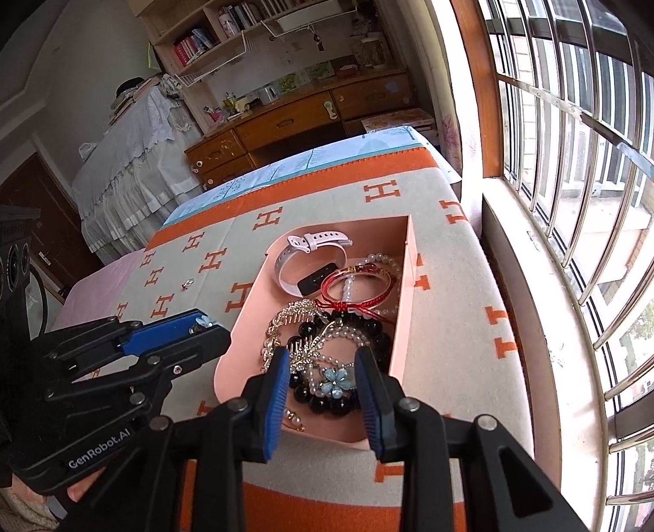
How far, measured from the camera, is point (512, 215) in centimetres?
68.4

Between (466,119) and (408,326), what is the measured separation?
2.182 feet

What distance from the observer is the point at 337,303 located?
19.8cm

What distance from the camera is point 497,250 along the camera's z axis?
750 millimetres

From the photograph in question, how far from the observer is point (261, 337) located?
226 mm

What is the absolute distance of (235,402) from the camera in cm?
7.5

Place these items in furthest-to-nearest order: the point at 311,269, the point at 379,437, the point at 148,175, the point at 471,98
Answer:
the point at 148,175 → the point at 471,98 → the point at 311,269 → the point at 379,437

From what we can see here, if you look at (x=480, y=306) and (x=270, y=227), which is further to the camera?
(x=270, y=227)

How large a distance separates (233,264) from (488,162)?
928mm

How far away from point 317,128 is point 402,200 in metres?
1.040

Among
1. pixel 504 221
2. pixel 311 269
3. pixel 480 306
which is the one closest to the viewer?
pixel 480 306

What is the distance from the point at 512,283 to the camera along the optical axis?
64.0 centimetres

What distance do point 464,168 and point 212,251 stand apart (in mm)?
699

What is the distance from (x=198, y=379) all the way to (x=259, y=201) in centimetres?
32.1

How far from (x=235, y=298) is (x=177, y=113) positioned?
1559 mm

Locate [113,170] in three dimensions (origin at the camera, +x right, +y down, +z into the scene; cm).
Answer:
(-147.6, -70.2, 131.9)

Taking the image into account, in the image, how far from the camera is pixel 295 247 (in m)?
0.216

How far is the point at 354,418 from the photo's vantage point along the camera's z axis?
15.8cm

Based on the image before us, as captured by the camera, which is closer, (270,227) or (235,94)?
(270,227)

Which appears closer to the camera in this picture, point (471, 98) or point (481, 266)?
point (481, 266)

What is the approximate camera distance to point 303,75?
1329 millimetres

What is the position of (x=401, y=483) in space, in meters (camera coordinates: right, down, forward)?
(0.048, 0.136, 0.120)

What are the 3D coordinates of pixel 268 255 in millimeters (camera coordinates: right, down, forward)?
(-55, -10, 246)
